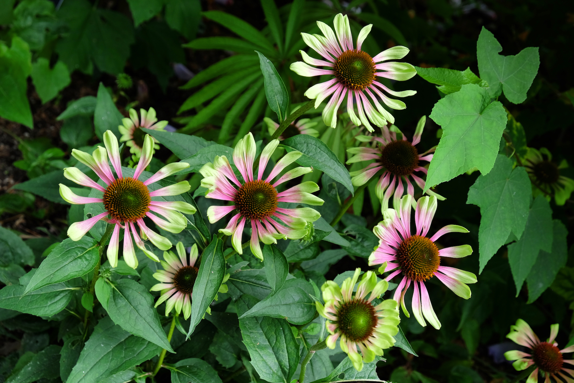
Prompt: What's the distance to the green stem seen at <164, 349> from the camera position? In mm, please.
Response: Approximately 496 mm.

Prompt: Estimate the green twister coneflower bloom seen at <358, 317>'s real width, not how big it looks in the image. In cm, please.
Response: Approximately 6.0 cm.

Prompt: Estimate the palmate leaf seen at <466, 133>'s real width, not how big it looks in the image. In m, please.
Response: Approximately 0.056 m.

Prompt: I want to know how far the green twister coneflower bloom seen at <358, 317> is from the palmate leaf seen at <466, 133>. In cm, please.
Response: Approximately 17.0 cm.

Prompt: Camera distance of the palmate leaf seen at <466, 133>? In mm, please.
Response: Approximately 457 mm.

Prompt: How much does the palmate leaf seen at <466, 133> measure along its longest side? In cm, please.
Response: Approximately 9.0 cm.

